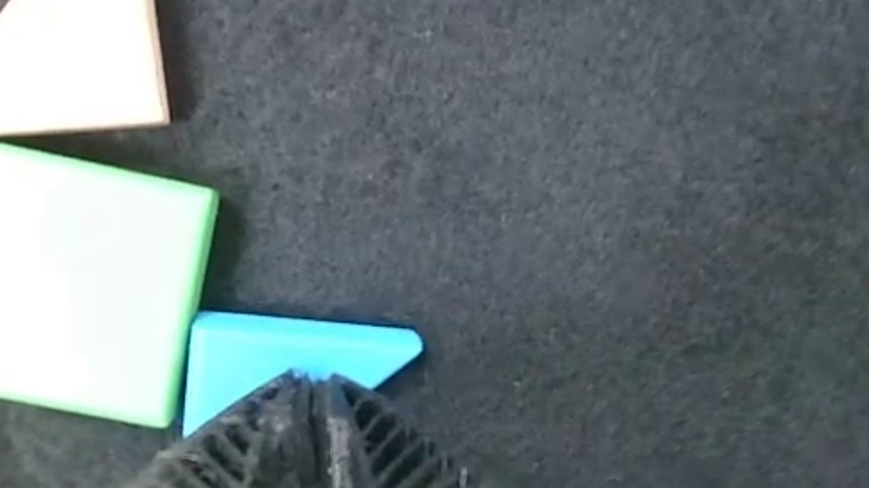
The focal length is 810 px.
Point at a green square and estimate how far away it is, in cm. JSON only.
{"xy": [69, 278], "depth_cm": 11.8}
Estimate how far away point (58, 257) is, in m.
0.118
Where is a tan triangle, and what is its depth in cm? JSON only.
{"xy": [65, 42], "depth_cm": 11.7}
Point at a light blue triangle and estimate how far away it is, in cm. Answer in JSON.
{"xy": [282, 359], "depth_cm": 12.6}
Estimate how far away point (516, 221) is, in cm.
13.1
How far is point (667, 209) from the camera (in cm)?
13.3
